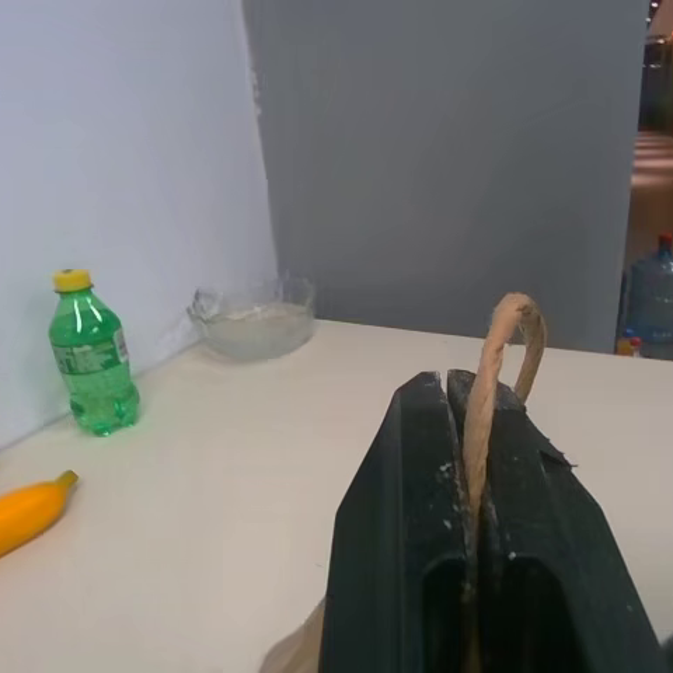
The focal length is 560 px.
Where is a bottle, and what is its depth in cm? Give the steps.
Location: (86, 330)
Endpoints: (68, 270), (112, 431)
Span in pixels = sqrt((112 - 68)^2 + (431 - 270)^2) = 167 px
Real span: about 16.2 cm
Distance = focal length * real span / span in pixels = 560 * 16.2 / 167 = 54.3 cm
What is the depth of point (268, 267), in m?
0.88
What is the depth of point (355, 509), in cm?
6.5
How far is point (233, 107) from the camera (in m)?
0.77
